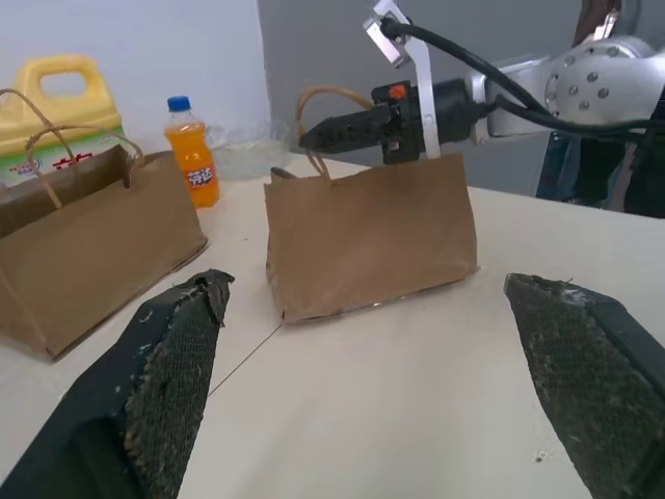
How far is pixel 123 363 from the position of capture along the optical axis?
0.063 metres

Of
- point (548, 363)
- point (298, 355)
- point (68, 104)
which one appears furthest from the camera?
point (68, 104)

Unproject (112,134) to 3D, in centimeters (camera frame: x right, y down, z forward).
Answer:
(-26.1, -14.0, 48.7)

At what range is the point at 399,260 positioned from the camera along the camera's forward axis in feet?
1.279

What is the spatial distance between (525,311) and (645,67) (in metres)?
0.227

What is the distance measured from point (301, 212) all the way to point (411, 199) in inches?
4.10

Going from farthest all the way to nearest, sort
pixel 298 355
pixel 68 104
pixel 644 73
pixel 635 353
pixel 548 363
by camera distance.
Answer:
pixel 68 104, pixel 298 355, pixel 644 73, pixel 548 363, pixel 635 353

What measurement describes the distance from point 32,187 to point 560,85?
462mm

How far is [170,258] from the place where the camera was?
47.3cm

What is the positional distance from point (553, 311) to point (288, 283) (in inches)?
11.61

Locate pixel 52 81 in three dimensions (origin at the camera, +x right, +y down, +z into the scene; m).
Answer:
(-0.339, -0.207, 0.493)

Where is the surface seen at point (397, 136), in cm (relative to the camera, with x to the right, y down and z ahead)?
(4.8, -8.3, 29.6)

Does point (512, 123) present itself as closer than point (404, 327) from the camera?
Yes

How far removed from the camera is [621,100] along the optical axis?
0.241m

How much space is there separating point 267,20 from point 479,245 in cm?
61.1

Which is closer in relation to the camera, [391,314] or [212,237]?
[391,314]

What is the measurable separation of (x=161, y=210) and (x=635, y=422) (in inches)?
17.83

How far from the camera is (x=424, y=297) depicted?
41.3cm

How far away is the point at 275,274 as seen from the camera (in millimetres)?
362

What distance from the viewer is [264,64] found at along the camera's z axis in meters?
0.836

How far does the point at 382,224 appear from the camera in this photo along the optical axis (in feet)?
1.248

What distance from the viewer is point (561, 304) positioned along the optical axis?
0.079m

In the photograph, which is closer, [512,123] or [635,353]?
[635,353]
